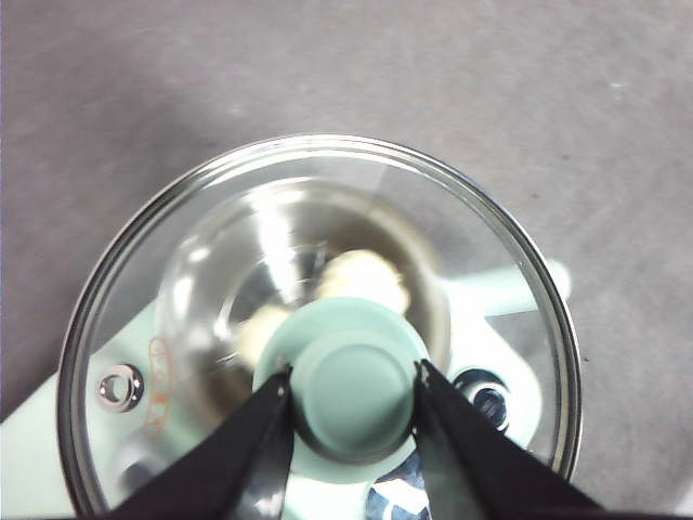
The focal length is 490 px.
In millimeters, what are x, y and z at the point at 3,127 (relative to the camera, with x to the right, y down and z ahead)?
(-294, -112, 413)

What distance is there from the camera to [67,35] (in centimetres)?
44.1

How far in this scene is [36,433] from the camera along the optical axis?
0.28m

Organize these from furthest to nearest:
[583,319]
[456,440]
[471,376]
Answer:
[583,319], [471,376], [456,440]

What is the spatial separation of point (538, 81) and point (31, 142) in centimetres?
46.1

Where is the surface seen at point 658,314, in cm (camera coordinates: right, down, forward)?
(26.7, 4.8, 43.4)

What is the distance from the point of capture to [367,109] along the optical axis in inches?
17.89

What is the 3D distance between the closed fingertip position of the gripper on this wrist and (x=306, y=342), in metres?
0.02

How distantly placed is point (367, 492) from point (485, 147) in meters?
0.31

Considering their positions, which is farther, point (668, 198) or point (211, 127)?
point (668, 198)

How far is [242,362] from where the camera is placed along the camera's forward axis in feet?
0.61

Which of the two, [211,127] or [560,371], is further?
[211,127]

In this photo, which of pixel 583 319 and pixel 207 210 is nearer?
pixel 207 210

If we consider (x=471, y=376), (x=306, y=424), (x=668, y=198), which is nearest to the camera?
(x=306, y=424)

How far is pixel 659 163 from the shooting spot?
18.67 inches

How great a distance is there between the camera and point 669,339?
16.87 inches

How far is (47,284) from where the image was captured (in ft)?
1.26

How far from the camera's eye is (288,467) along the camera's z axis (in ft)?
0.36

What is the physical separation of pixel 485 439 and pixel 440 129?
407mm

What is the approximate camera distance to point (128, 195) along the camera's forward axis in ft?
1.34

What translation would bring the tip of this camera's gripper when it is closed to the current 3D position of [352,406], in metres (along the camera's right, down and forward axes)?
(-0.001, 0.002, -0.018)

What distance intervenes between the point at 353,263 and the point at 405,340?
7.6cm

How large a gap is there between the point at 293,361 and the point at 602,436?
375mm

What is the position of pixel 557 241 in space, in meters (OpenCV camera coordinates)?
(0.181, -0.017, 0.442)

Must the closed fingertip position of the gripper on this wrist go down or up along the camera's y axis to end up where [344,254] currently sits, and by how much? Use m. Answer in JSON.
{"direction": "up", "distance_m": 0.032}

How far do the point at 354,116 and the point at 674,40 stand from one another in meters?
0.36

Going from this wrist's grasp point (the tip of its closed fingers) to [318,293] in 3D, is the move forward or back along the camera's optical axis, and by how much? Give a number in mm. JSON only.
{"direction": "forward", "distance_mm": 69}
